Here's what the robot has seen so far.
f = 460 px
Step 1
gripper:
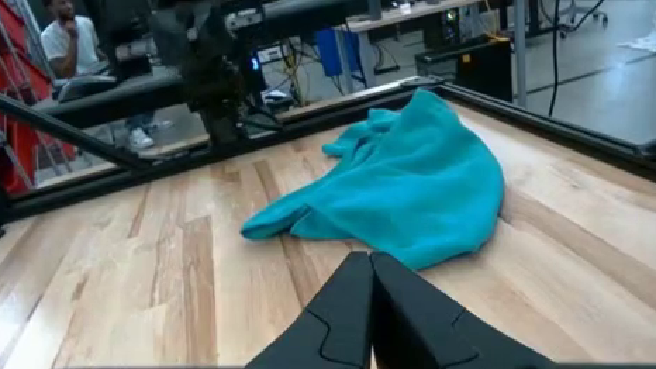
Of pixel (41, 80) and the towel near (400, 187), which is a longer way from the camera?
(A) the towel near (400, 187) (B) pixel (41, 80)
B
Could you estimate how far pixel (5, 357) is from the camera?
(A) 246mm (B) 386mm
B
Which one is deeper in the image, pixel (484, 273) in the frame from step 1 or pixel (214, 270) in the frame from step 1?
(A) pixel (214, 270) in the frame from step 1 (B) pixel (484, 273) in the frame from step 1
A
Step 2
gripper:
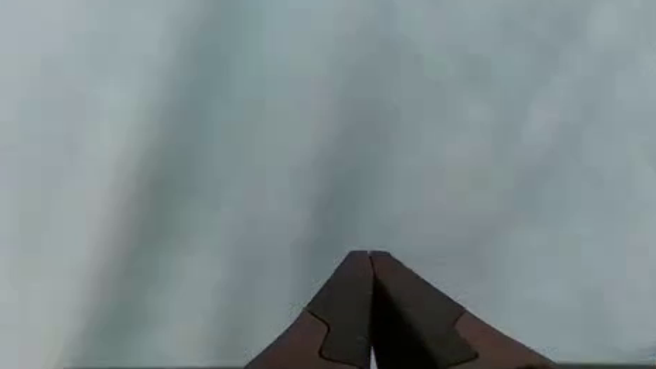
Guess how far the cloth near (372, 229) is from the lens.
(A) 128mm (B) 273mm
A
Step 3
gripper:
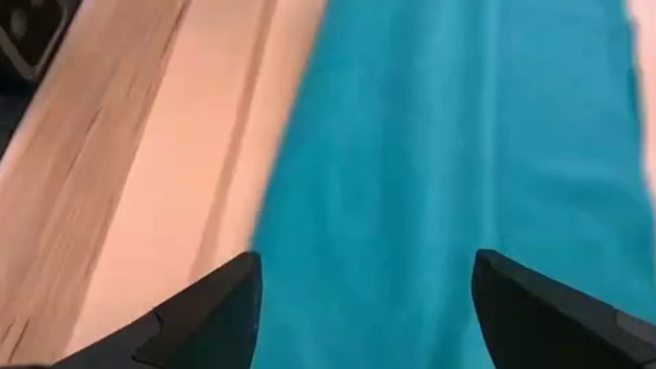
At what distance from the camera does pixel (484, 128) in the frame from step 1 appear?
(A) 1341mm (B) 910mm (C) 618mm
C
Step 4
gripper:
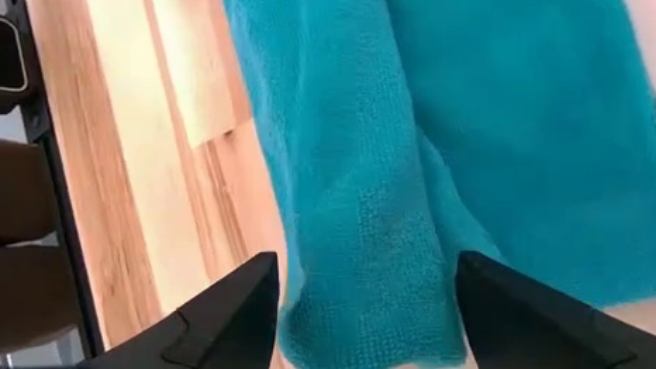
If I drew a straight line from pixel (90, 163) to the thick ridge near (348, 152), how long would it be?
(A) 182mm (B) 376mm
A
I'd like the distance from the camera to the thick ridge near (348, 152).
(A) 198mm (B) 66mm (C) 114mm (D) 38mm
C
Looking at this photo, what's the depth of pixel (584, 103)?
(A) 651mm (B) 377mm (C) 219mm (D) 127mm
D
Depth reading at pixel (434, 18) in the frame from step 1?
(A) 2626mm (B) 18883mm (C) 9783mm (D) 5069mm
A
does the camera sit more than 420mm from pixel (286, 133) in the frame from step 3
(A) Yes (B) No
B
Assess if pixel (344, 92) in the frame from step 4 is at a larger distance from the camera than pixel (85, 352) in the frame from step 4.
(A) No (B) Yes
A
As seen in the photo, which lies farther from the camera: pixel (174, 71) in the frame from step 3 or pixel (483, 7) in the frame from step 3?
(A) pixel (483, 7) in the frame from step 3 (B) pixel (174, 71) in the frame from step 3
A
